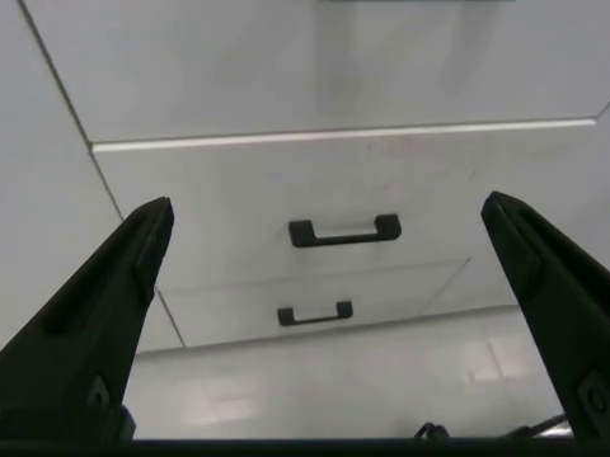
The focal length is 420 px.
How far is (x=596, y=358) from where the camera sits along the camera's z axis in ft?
0.273

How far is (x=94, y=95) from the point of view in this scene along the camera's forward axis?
0.853 feet

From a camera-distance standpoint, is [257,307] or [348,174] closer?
[348,174]

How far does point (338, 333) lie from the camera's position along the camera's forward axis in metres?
0.738

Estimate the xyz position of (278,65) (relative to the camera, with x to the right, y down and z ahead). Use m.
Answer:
(-0.017, -0.103, 0.263)

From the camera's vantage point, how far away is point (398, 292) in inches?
22.43

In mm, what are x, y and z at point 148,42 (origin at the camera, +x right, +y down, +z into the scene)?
(-90, -107, 238)

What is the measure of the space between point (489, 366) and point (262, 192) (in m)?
0.594

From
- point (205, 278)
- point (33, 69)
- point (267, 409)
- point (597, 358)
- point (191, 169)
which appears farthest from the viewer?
point (267, 409)

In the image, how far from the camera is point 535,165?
0.377m

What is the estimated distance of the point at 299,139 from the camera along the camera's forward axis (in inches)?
12.36

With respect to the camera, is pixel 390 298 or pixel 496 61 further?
pixel 390 298

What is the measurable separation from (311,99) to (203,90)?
73 mm

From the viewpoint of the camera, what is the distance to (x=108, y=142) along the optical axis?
0.292 m

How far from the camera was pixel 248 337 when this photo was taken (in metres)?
0.620

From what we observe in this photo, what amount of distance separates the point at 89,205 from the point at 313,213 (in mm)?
192

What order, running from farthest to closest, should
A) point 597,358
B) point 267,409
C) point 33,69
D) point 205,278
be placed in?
point 267,409, point 205,278, point 33,69, point 597,358

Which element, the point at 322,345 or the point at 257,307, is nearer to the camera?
the point at 257,307

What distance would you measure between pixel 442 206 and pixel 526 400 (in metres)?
0.502

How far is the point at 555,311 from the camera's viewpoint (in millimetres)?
97

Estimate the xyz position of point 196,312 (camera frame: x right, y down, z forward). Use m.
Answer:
(-0.139, 0.108, 0.526)

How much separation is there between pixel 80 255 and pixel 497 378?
0.688 m

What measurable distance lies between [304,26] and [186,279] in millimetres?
304
